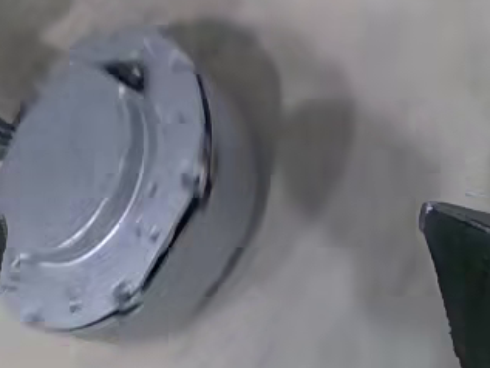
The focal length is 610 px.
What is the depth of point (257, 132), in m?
0.182
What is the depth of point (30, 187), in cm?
17.1
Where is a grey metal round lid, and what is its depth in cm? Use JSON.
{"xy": [101, 173], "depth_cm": 15.4}
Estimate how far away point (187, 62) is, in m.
0.160
